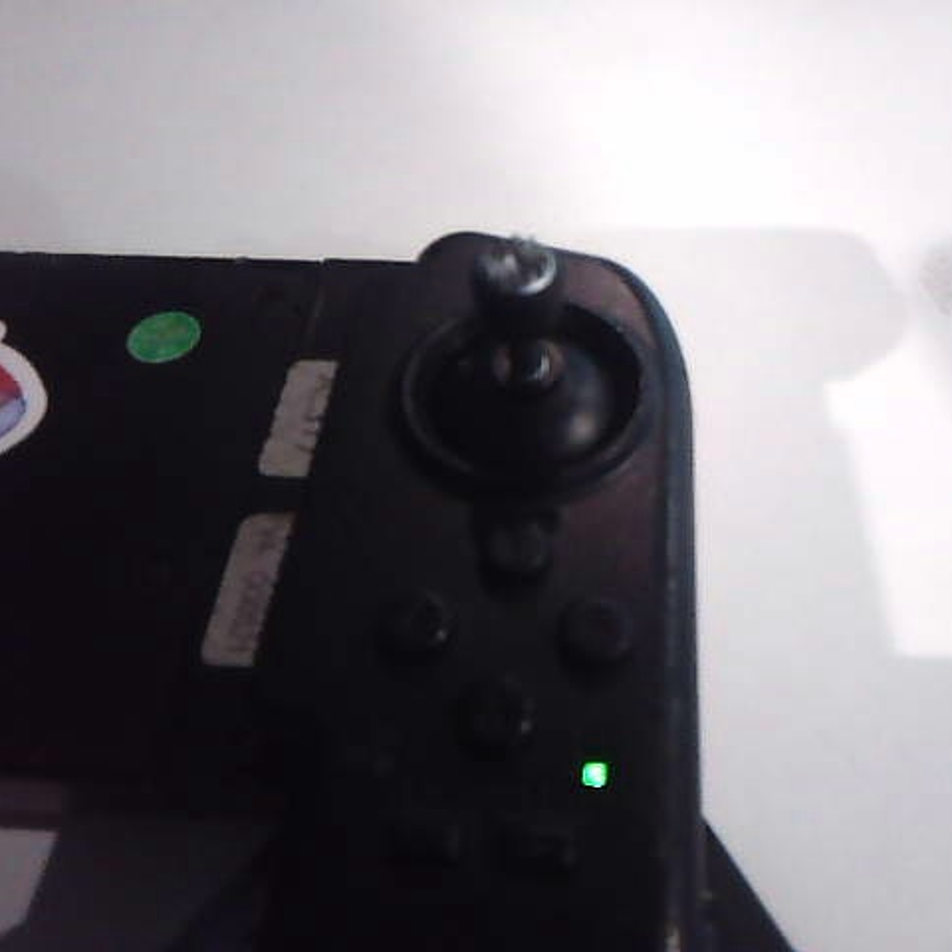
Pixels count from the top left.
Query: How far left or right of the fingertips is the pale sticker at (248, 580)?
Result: Left 0.030 m
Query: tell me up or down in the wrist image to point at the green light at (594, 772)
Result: Up
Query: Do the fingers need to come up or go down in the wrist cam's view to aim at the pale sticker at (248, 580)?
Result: Up
